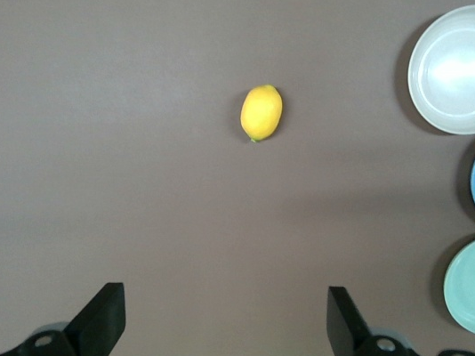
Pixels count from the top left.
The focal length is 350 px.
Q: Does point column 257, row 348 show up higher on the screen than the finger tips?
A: No
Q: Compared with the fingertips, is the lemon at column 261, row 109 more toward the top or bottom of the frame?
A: Top
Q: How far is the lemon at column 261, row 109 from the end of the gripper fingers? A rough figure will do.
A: Roughly 39 cm
